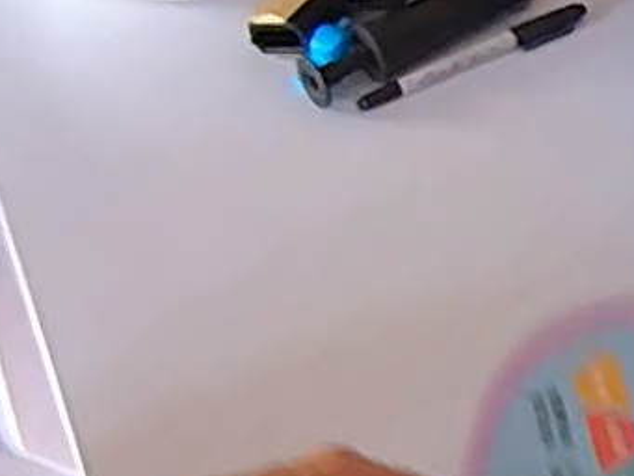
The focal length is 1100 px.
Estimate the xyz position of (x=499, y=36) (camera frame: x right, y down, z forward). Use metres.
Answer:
(0.097, -0.107, 0.579)

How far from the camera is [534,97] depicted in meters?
0.567

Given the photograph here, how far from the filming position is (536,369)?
393 millimetres

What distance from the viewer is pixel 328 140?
22.02 inches

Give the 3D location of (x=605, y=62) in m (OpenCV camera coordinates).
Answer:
(0.153, -0.093, 0.573)

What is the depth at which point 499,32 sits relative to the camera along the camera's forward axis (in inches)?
22.89

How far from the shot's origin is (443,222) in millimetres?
528

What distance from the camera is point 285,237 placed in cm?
53.2

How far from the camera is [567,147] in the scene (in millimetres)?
555

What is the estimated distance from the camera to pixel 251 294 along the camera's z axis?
517 mm

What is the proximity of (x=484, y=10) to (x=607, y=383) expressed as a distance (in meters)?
0.264

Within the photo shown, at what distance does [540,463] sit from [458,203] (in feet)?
0.600

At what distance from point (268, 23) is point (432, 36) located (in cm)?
8.6

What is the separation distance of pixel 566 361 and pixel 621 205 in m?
0.174

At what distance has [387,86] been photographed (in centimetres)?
56.3

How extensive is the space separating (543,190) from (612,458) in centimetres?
19.5

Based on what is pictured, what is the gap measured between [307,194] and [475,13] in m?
0.139

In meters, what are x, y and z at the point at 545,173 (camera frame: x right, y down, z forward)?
(0.116, -0.033, 0.549)
